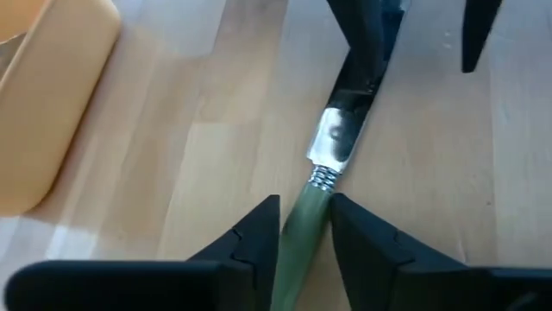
Estimate the true distance between pixel x=124, y=160 and pixel x=246, y=136. Measure in cm.
7.8
Need to know how much deeper pixel x=192, y=47 is than pixel x=387, y=193. Measure in cm.
6.4
Of the two, pixel x=461, y=256 and pixel x=124, y=160, which one is farther back?
pixel x=124, y=160
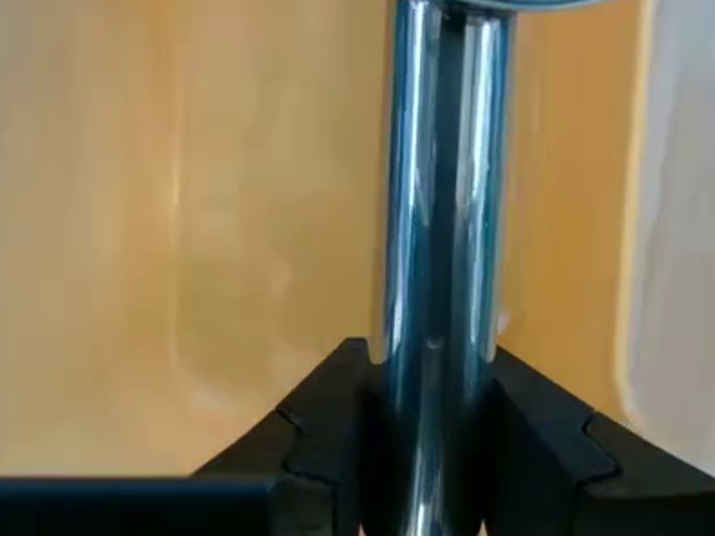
Estimate the true distance between pixel x=169, y=183 and pixel x=143, y=91. Measure in cm.
2.8
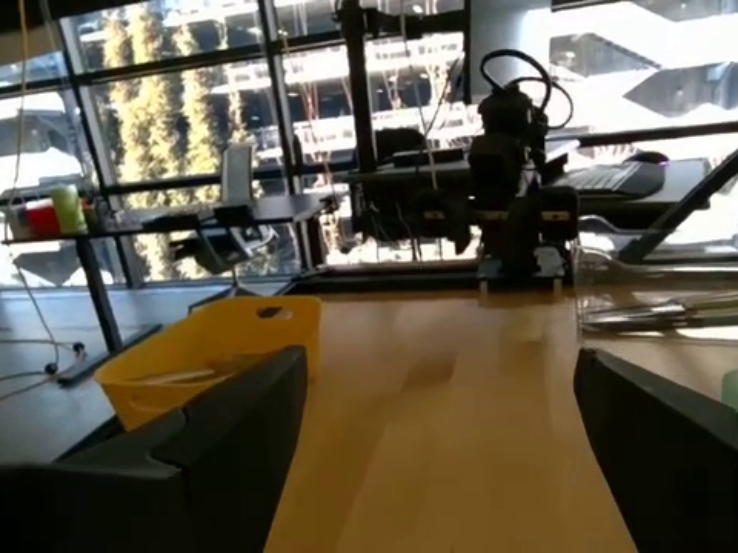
Estimate the true distance between pixel x=638, y=326 and pixel x=451, y=386. Measure in cm.
24.6
